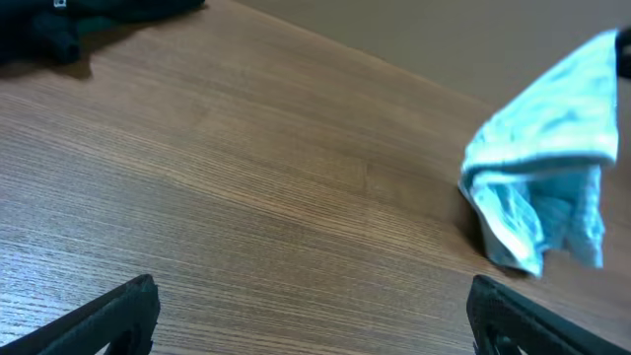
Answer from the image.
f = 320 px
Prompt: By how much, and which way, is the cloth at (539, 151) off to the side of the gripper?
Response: Right by 0.16 m

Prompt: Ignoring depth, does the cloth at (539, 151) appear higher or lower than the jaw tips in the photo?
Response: Higher

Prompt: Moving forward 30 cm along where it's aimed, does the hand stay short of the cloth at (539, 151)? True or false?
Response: False

